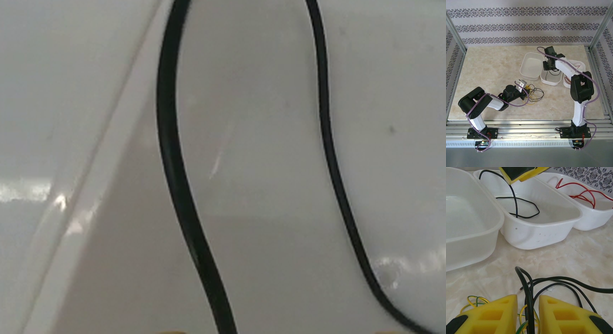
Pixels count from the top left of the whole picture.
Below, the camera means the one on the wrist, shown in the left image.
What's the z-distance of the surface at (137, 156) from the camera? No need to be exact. 12 centimeters
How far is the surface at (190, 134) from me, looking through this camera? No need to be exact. 17 centimeters
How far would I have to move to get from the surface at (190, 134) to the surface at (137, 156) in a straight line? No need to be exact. 4 centimeters
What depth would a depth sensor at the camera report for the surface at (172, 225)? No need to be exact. 17 centimeters
